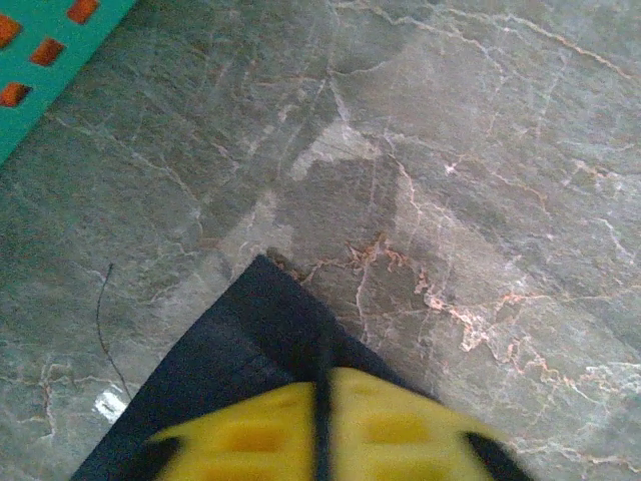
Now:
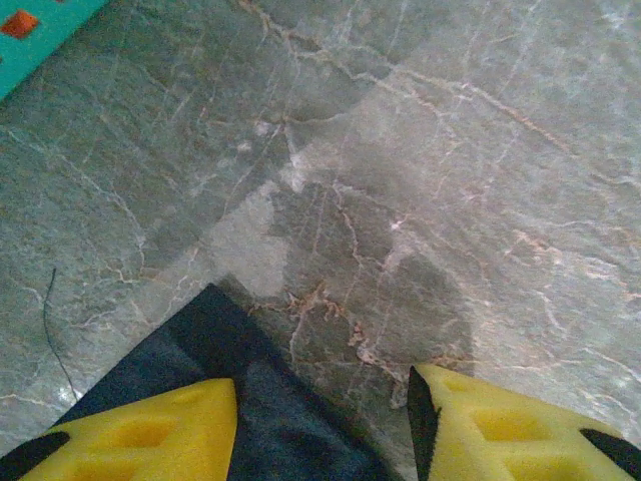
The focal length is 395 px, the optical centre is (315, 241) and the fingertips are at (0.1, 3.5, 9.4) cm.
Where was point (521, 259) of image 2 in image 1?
[581, 188]
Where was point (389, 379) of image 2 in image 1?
[458, 322]
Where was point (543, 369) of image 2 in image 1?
[613, 297]
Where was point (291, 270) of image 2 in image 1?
[350, 224]
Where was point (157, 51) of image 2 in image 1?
[194, 19]
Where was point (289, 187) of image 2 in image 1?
[341, 141]
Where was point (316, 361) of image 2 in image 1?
[384, 312]
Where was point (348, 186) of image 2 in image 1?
[399, 134]
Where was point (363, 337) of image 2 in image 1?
[428, 283]
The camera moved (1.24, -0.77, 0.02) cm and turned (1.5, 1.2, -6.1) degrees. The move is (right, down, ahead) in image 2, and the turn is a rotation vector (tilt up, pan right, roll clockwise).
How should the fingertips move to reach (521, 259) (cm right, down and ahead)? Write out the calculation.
Same point in image 1: (581, 188)
Lens distortion: small
With the camera's turn undone = (581, 188) rotated by (-1.5, -1.2, 6.1) degrees = (572, 227)
Disparity in x = 572 - 521 = 51 px
Pixels from centre = 572 - 315 = 257 px
Depth = (focal length * move right - pixels from centre * move ahead) / disparity = (395 * 1.24 - 257 * 0.02) / 51 = (489.8 - 5.14) / 51 = 484.66 / 51 = 9.5 cm
Right of the camera = (x - centre x) * depth / focal length = (521 - 315) * 9.5 / 395 = 5.0 cm
Down from the camera = (y - centre y) * depth / focal length = (259 - 241) * 9.5 / 395 = 0.4 cm
From the fingertips = (right, down, depth) - fingertips = (5.0, 0.4, 9.5) - (0.1, 3.5, 9.4) = (4.9, -3.1, 0.1) cm
Between the fingers? no
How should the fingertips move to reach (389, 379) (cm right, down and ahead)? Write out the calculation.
Same point in image 1: (458, 322)
Lens distortion: small
With the camera's turn undone = (458, 322) rotated by (-1.5, -1.2, 6.1) degrees = (440, 347)
Disparity in x = 440 - 389 = 51 px
Pixels from centre = 440 - 315 = 125 px
Depth = (focal length * move right - pixels from centre * move ahead) / disparity = (395 * 1.24 - 125 * 0.02) / 51 = (489.8 - 2.5) / 51 = 487.3 / 51 = 9.6 cm
Right of the camera = (x - centre x) * depth / focal length = (389 - 315) * 9.6 / 395 = 1.8 cm
Down from the camera = (y - centre y) * depth / focal length = (379 - 241) * 9.6 / 395 = 3.4 cm
From the fingertips = (right, down, depth) - fingertips = (1.8, 3.4, 9.6) - (0.1, 3.5, 9.4) = (1.7, -0.1, 0.2) cm
Between the fingers? yes
